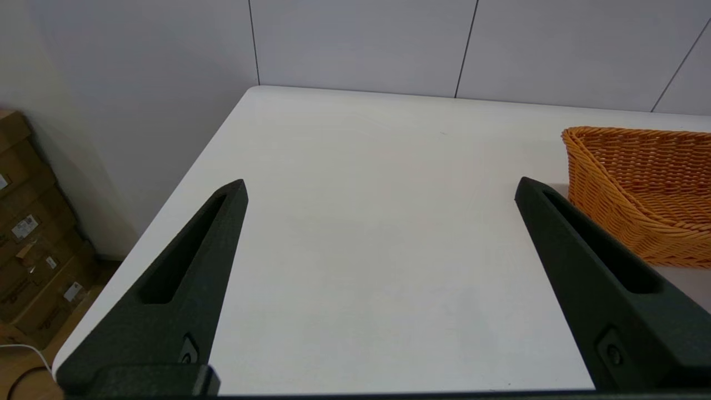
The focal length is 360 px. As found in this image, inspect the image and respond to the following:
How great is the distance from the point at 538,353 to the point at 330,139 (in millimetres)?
381

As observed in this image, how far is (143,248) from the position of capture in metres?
0.353

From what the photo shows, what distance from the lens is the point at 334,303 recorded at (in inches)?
12.87

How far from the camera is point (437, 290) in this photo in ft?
1.143

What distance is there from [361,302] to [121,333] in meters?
0.276

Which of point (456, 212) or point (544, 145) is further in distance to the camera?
point (544, 145)

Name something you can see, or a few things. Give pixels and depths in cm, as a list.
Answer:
- orange-brown wicker basket (644,189): 49.5 cm

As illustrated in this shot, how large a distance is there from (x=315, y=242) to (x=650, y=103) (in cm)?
74.5

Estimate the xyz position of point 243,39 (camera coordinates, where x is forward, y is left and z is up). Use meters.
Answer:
(0.616, 0.203, 0.286)

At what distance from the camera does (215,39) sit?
616mm

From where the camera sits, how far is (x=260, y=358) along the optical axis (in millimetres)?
282

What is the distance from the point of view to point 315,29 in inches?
23.79

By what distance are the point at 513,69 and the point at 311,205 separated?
48.1cm

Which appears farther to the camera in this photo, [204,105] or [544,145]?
[204,105]

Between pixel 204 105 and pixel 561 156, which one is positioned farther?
pixel 204 105

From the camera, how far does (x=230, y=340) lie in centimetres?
29.0

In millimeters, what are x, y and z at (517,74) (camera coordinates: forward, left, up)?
(664, -292, 243)

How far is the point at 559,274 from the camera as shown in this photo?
9.9 cm
